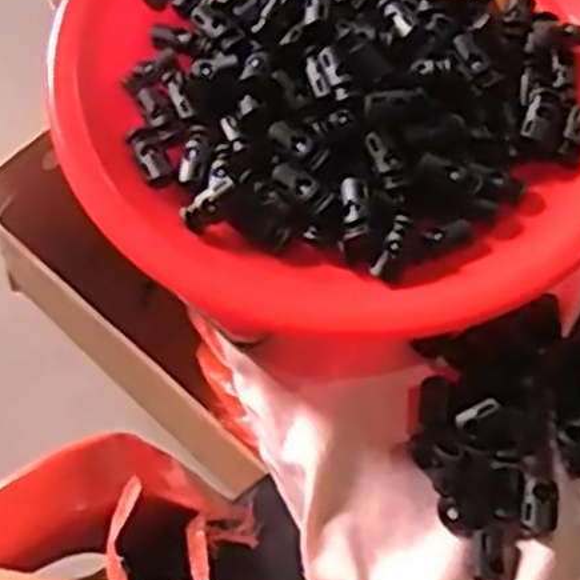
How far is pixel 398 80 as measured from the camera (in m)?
0.374

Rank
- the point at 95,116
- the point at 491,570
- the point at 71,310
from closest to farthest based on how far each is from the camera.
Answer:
1. the point at 491,570
2. the point at 95,116
3. the point at 71,310

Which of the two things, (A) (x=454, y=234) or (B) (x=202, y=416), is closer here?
(A) (x=454, y=234)

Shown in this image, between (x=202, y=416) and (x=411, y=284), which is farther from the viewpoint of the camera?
(x=202, y=416)

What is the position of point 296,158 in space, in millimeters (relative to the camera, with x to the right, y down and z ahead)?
(3, -54, 376)

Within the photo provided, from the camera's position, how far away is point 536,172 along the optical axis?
383 millimetres

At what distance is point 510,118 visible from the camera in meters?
0.383

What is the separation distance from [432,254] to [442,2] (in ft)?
0.387

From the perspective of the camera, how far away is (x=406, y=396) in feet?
1.231

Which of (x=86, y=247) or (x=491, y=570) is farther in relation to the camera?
(x=86, y=247)

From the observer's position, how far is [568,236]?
1.176 feet

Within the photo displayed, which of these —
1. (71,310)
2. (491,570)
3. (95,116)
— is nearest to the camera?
(491,570)

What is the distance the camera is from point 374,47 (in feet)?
1.226

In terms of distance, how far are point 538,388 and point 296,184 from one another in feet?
0.422

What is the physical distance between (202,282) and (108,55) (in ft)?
0.393

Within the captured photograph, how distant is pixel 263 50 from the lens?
39.6cm

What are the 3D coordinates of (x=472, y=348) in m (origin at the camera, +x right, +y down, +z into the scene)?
(0.076, 0.024, 0.378)

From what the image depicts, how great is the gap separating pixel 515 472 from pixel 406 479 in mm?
43

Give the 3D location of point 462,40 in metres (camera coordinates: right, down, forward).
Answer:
(0.075, -0.109, 0.390)

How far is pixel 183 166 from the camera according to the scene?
39.2 cm

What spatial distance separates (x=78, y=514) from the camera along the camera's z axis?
387 mm

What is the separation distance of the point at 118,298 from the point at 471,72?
589mm

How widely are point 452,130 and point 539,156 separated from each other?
0.132 ft
